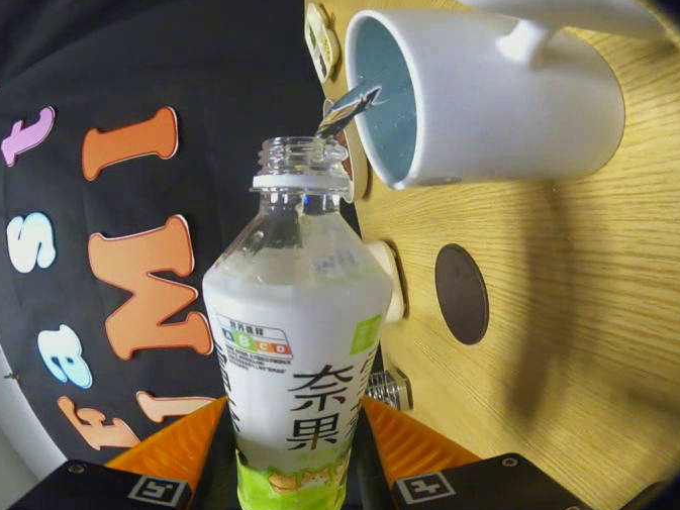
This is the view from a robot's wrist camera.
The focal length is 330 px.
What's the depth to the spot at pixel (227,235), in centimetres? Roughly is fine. Around 69 cm.
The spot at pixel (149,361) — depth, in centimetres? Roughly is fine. The spot at pixel (149,361) sits about 69 cm away.
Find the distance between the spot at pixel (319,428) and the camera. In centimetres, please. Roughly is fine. Its depth is about 10 cm.
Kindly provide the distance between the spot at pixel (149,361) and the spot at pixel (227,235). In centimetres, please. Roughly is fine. Close to 42 cm.
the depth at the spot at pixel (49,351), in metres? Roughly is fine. I'd estimate 0.67 m.
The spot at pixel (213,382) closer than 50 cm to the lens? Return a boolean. False
